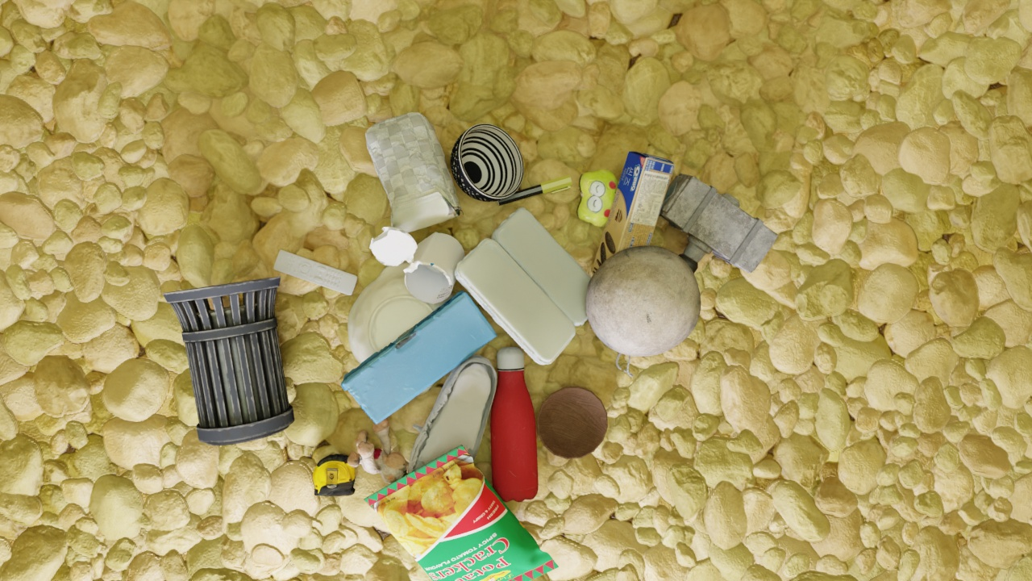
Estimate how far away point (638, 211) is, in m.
1.13
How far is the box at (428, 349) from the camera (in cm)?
112.5
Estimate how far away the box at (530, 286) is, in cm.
114.8
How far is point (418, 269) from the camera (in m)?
1.09
